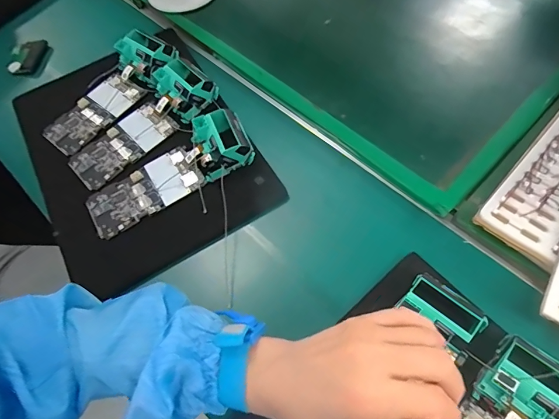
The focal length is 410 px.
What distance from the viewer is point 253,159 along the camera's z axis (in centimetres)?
48.0

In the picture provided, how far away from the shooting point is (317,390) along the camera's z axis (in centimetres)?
25.3

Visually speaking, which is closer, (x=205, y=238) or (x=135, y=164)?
(x=205, y=238)

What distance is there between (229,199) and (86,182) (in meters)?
0.175

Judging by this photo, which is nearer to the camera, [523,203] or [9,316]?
[9,316]

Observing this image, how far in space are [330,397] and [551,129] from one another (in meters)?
0.380

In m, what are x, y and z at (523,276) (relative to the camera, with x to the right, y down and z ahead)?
(0.237, 0.065, 0.389)

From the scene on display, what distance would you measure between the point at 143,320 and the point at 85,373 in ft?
0.168

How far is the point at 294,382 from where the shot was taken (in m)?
0.266

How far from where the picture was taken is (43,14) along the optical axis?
649 millimetres

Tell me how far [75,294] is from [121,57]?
0.332m

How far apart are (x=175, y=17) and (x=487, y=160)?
47.9cm

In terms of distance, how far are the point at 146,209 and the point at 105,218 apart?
0.149 ft

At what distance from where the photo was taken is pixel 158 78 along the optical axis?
20.53 inches

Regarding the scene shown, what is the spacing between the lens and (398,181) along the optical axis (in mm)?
457

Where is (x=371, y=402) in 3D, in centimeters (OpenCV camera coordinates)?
(5.4, 11.4, 23.9)

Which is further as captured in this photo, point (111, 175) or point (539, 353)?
point (111, 175)

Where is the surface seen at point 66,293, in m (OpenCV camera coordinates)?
(-0.177, 0.070, 0.346)

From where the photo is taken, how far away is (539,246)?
0.375m

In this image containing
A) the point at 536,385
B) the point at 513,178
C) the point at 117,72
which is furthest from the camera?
the point at 117,72

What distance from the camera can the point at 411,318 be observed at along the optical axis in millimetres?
273

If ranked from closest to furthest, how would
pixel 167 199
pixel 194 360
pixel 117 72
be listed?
1. pixel 194 360
2. pixel 167 199
3. pixel 117 72

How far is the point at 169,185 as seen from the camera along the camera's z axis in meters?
0.478
